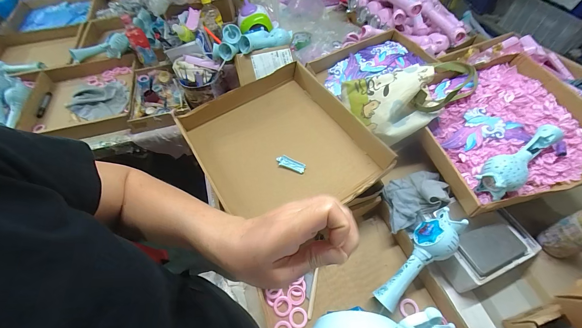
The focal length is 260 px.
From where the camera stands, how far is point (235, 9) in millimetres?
988

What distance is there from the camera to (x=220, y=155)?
2.134 feet

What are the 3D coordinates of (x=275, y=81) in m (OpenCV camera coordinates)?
(-0.043, -0.232, 0.718)

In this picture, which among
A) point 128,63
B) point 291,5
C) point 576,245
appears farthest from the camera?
point 291,5

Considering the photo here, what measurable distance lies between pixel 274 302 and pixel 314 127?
0.414 metres

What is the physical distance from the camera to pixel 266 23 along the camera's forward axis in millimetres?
956

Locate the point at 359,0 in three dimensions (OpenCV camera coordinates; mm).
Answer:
(301, -716, 1122)

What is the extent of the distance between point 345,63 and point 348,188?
0.458 metres

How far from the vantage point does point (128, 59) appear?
103.3 cm

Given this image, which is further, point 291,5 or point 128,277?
point 291,5

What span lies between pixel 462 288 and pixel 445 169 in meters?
0.263

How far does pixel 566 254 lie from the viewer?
0.570 metres

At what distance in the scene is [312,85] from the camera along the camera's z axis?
0.717m

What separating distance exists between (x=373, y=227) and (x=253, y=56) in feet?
1.960

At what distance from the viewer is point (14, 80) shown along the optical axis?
0.960 m

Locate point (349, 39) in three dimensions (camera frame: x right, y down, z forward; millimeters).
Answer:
(223, -475, 980)

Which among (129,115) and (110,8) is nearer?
(129,115)

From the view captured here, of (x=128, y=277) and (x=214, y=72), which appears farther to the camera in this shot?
(x=214, y=72)

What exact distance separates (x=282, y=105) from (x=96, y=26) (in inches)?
45.72

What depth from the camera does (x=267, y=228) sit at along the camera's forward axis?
214mm

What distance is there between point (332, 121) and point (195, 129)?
359mm

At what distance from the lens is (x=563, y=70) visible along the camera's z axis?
811mm

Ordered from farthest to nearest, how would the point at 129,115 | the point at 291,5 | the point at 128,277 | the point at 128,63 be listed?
the point at 291,5 > the point at 128,63 > the point at 129,115 > the point at 128,277
